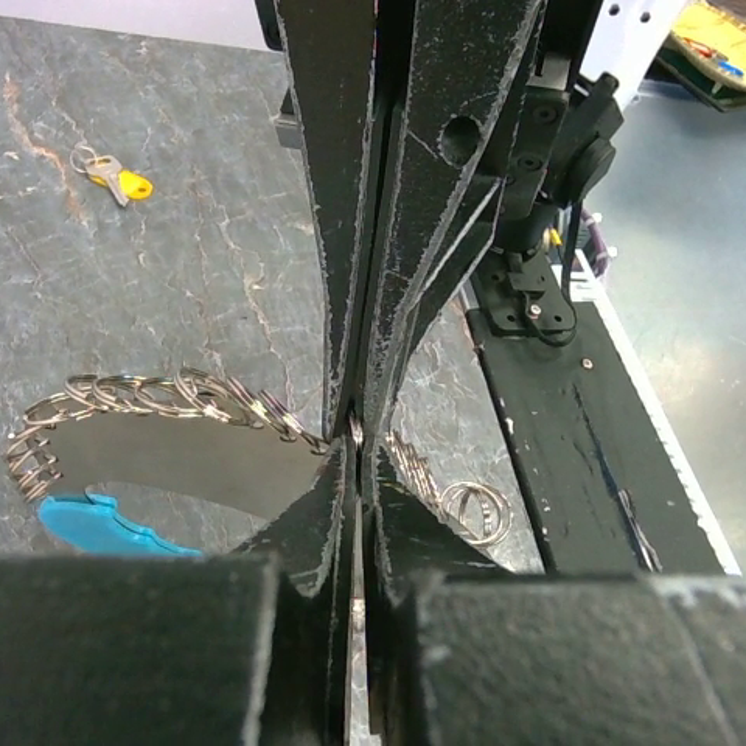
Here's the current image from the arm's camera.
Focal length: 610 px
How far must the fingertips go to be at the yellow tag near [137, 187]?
About 37.2cm from the yellow tag near [137, 187].
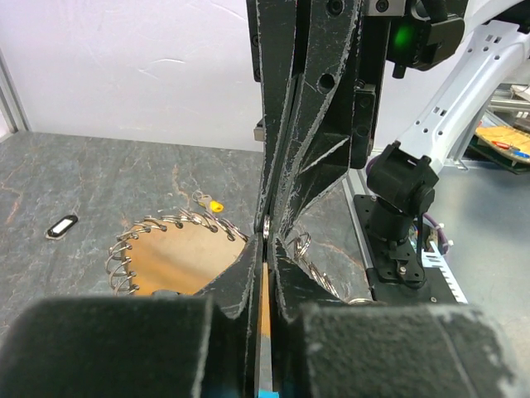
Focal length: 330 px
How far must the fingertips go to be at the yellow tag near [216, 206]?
About 41.4cm from the yellow tag near [216, 206].
